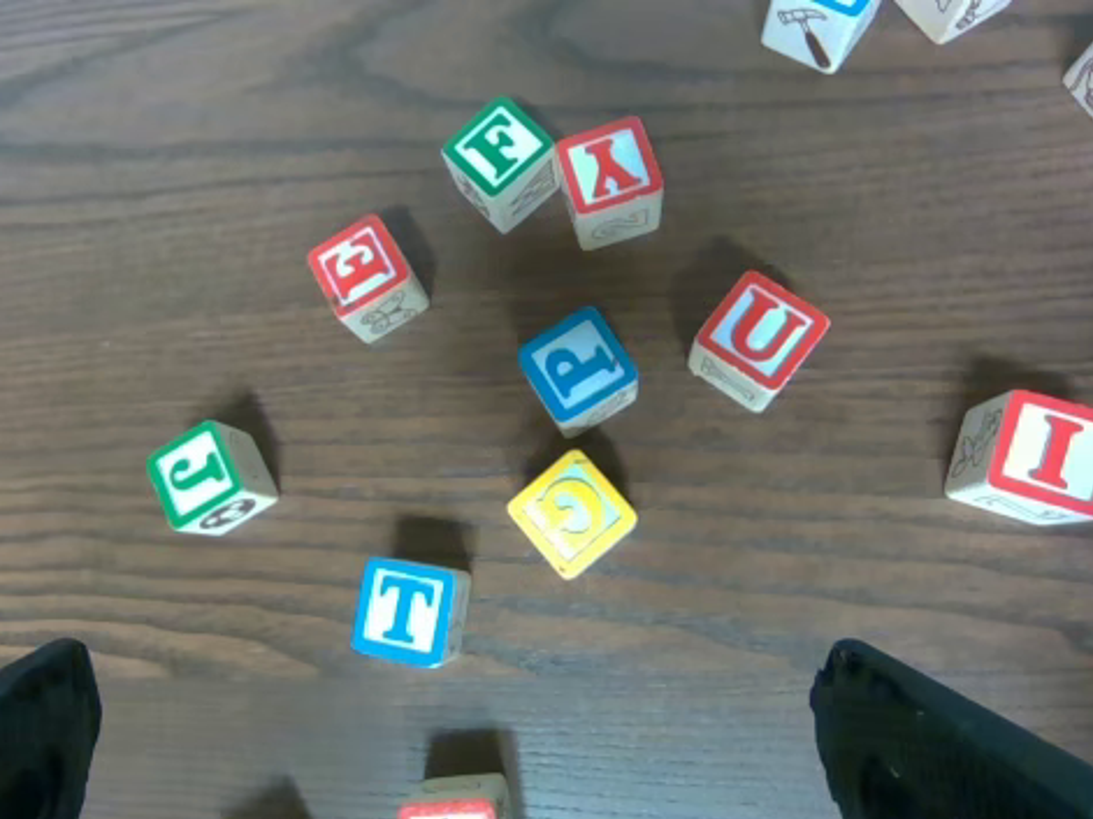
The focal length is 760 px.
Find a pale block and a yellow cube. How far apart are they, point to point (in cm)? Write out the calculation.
Pale block: at (827, 35), depth ≈ 25.7 cm
Yellow cube: at (574, 513), depth ≈ 23.3 cm
Offset across the image ≈ 18.6 cm
Depth offset = 25.7 - 23.3 = 2.4 cm
Distance = sqrt(offset across the image^2 + depth offset^2) = sqrt(18.6^2 + 2.4^2) = 18.8 cm
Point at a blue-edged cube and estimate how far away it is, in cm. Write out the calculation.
Pixel: (578, 370)
Edges: (552, 330), (609, 414)
Span in pixels = sqrt((609 - 552)^2 + (414 - 330)^2) = 102 px
Physical span ≈ 3.3 cm
Depth = focal length * physical span / span in pixels = 760 * 3.3 / 102 = 24.6 cm
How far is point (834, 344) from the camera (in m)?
0.26
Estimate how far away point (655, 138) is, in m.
0.28
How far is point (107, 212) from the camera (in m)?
0.33
